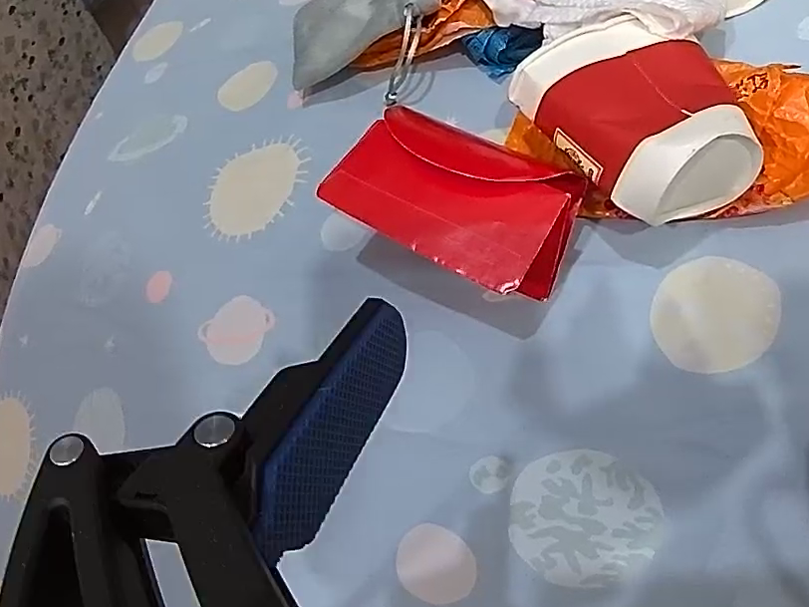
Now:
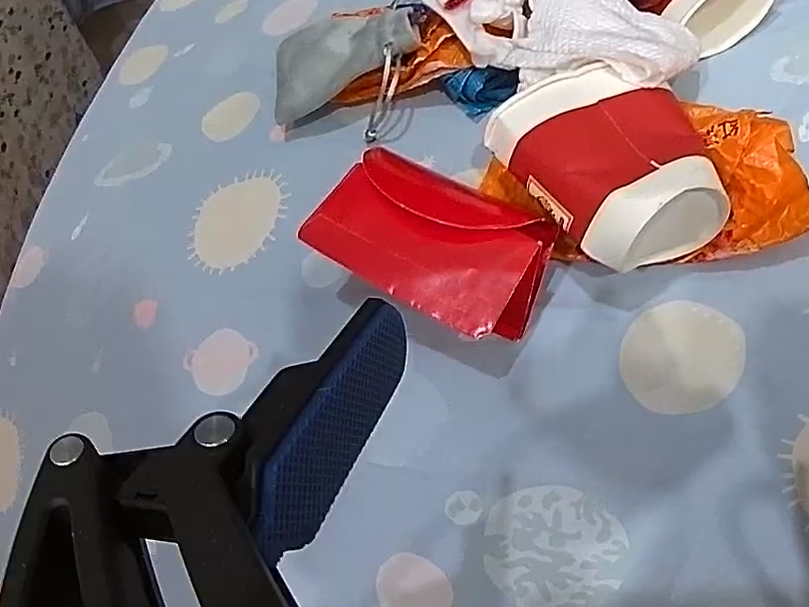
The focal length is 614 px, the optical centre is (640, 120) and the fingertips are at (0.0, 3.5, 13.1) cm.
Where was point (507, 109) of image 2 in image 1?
[533, 61]
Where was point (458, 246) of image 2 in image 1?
[484, 200]
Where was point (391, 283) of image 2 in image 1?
[414, 239]
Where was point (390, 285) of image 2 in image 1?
[413, 242]
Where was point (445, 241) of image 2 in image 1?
[471, 196]
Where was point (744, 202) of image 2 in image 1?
[776, 156]
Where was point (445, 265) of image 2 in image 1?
[471, 219]
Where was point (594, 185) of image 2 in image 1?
[624, 134]
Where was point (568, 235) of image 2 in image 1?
[596, 189]
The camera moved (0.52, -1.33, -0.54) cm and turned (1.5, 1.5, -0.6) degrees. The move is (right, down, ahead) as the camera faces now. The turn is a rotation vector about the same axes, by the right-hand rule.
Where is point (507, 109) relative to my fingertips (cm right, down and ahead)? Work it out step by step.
Match in image 1: (533, 61)
Lens distortion: small
Without the rotation = (533, 61) rotated by (-1.5, -1.5, 0.6) degrees = (517, 76)
Disparity in y = 76 - 109 = -33 px
Pixels from centre = 76 - 120 = -44 px
Depth = (focal length × move down - pixels from centre × move ahead) / disparity = (614 × (-1.33) - (-44) × (-0.54)) / (-33) = (-816.62 - 23.76) / (-33) = -840.38 / (-33) = 25.5 cm
Right of the camera = (x - centre x) × depth / focal length = (507 - 640) × 25.5 / 614 = -5.5 cm
Down from the camera = (y - centre y) × depth / focal length = (109 - 120) × 25.5 / 614 = -0.5 cm
From the fingertips = (right, down, depth) - fingertips = (-5.5, -0.5, 25.5) - (0.0, 3.5, 13.1) = (-5.5, -4.0, 12.4) cm
Between the fingers? no
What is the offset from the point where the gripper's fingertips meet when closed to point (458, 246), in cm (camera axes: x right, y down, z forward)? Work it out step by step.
Match in image 1: (484, 200)
Lens distortion: too large to triangulate
Depth by eye ≈ 21.9 cm
Right of the camera ≈ -6.8 cm
Down from the camera ≈ 4.7 cm
From the fingertips = (right, down, depth) - fingertips = (-6.8, 4.7, 21.9) - (0.0, 3.5, 13.1) = (-6.8, 1.2, 8.8) cm
Between the fingers? no
